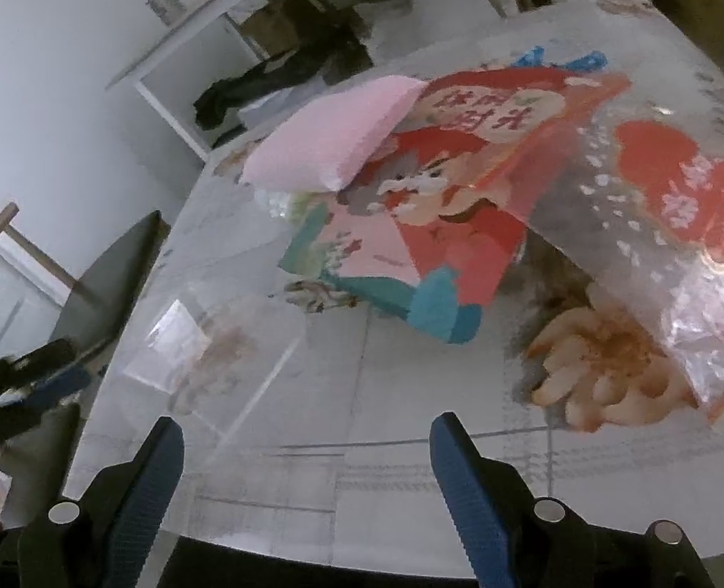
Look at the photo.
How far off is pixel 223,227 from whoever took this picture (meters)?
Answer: 0.462 meters
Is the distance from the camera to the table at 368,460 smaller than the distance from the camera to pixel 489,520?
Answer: No
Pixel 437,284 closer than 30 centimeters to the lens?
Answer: Yes
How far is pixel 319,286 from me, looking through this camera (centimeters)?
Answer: 30.3 centimeters
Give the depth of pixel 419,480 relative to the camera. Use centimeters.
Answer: 17.9 centimeters
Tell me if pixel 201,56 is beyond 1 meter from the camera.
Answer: Yes
